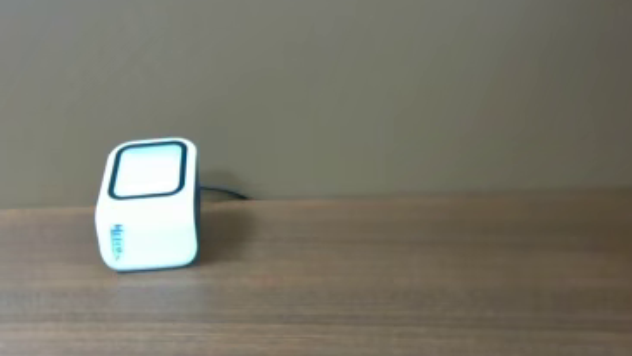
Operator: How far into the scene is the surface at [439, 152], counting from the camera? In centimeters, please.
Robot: 61.6 cm.
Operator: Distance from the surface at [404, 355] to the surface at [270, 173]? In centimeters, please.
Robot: 29.8 cm.
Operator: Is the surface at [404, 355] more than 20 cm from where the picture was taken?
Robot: Yes.
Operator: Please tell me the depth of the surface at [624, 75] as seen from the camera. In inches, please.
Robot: 22.8 in.
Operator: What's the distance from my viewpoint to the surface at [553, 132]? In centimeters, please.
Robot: 60.3 cm.
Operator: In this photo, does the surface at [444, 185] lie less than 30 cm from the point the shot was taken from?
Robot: No.
